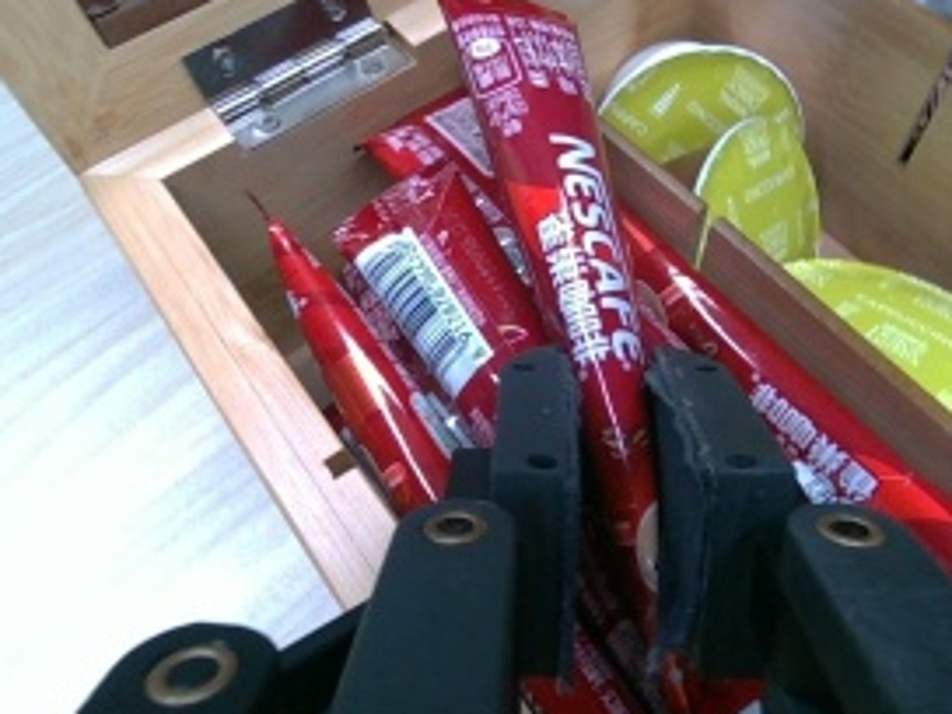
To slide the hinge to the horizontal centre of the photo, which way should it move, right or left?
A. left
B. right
B
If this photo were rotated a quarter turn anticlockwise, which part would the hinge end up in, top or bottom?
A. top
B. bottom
B
